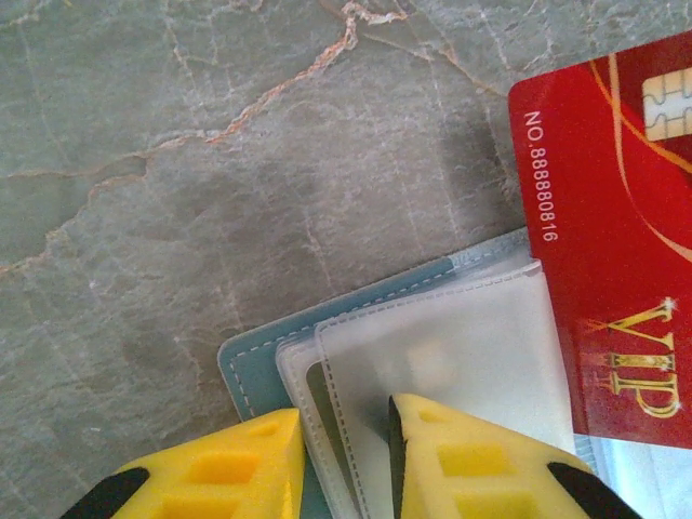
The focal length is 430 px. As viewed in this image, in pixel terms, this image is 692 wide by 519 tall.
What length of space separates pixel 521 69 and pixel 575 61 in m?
0.015

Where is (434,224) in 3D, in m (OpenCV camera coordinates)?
(0.022, -0.009, 0.102)

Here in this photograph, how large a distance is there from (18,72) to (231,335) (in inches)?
2.60

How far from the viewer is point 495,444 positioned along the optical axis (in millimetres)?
69

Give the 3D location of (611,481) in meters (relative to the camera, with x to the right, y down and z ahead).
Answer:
(0.071, 0.058, 0.111)

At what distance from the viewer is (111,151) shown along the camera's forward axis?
0.086m

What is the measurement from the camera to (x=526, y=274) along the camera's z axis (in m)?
0.092

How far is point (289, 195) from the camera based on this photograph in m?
0.094

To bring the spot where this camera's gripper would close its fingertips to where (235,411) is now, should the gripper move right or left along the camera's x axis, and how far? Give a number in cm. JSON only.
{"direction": "left", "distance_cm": 2.5}

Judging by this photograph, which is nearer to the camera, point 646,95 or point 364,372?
point 646,95

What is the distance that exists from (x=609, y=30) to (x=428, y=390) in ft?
0.328

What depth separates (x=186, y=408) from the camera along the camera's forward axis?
9.5 centimetres

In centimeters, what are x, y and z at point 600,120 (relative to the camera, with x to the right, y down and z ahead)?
(4.8, -2.6, 7.7)

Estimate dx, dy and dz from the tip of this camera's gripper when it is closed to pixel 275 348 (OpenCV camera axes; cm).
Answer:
(-1.6, -1.5, 0.3)

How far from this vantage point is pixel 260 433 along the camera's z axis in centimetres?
7.7

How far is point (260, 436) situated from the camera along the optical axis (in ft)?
0.248

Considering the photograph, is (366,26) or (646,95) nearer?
(646,95)

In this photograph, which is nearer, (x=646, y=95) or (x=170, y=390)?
(x=646, y=95)

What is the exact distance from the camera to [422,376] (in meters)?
0.095

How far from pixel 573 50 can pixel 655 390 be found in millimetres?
82

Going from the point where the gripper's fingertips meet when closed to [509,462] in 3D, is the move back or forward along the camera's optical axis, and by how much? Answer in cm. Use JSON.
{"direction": "back", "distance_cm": 2.9}

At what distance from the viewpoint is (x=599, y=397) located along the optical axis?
0.311 feet

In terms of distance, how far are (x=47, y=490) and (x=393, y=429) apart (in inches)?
2.96

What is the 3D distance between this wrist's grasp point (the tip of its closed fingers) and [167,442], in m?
0.041

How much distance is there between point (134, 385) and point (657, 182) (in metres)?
0.111
